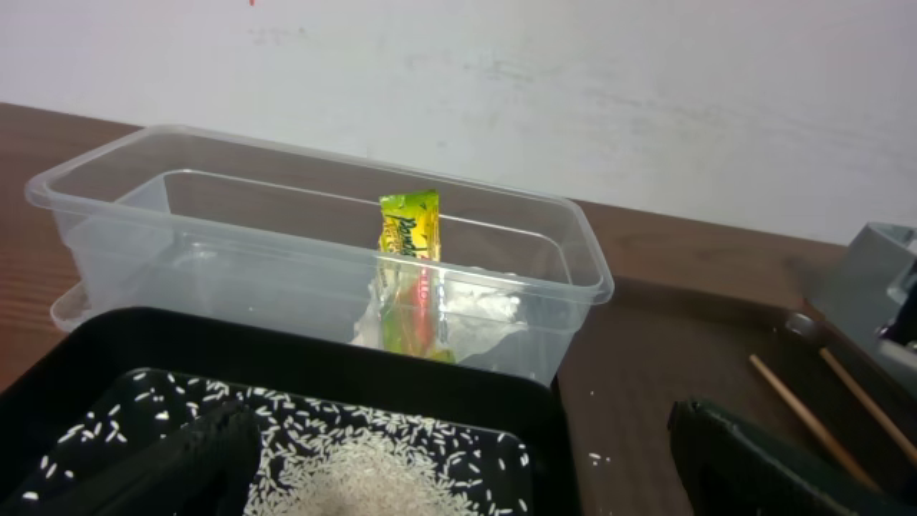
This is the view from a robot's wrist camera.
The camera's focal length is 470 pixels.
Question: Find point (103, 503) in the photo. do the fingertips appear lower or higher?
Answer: higher

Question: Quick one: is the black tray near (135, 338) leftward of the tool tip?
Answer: yes

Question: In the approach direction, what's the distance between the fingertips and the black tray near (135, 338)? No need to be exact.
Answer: about 145 millimetres

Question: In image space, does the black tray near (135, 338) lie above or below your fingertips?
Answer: above

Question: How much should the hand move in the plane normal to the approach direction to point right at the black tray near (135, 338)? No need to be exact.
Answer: 186 millimetres to the left; 85 millimetres down

